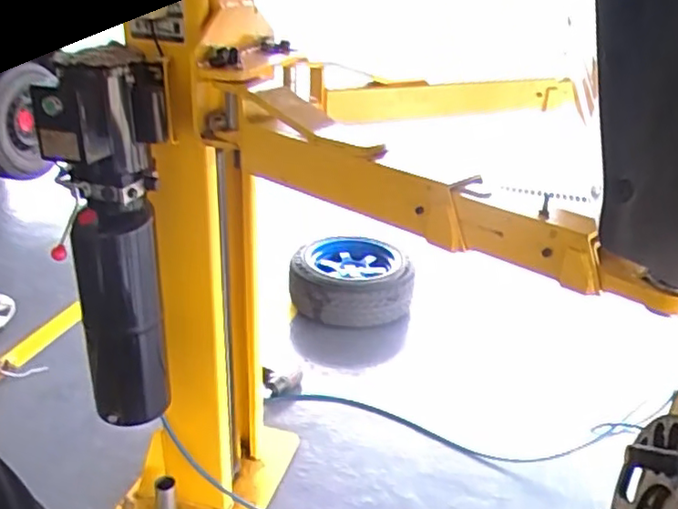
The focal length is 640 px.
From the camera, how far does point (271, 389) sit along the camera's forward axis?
7.234 ft

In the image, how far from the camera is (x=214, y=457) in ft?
5.685

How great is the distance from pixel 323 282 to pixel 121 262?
139.0 cm

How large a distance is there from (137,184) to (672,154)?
39.30 inches

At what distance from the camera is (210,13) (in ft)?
4.145

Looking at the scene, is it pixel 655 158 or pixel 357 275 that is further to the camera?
pixel 357 275

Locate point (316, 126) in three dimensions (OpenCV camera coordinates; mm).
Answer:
(-39, -222, 1106)

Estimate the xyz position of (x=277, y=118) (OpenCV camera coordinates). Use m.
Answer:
(-0.114, -0.253, 1.184)

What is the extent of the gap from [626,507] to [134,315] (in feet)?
3.798

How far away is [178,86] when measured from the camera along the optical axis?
1.359 m

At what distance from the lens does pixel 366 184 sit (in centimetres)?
106.8

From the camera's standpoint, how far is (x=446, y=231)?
93.7cm

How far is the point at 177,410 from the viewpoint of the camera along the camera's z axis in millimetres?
1721

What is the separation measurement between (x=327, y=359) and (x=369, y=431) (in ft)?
1.975

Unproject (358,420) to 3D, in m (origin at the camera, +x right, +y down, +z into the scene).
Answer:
(0.066, 0.557, 2.147)

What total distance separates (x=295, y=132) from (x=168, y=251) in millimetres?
619

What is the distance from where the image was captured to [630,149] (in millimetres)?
529

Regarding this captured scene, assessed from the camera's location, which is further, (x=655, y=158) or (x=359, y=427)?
(x=359, y=427)

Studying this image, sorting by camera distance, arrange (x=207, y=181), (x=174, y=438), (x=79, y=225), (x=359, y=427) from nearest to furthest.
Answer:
(x=79, y=225)
(x=207, y=181)
(x=174, y=438)
(x=359, y=427)

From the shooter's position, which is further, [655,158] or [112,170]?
[112,170]

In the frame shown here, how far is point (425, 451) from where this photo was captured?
203.5 centimetres

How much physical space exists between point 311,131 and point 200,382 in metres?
0.868

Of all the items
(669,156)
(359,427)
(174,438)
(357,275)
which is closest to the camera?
(669,156)
